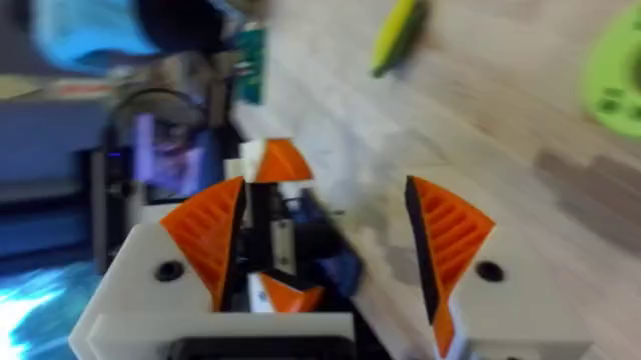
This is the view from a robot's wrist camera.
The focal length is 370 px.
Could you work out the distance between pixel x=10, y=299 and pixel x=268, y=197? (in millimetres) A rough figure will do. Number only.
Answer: 3142
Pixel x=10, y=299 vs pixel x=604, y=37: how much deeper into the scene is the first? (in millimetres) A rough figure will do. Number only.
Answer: 2307
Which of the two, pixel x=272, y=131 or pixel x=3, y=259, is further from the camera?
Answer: pixel x=3, y=259
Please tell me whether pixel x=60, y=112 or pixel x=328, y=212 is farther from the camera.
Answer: pixel x=60, y=112
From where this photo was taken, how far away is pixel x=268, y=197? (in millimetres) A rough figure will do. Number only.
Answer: 385
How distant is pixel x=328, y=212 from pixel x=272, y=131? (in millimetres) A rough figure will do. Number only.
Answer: 253
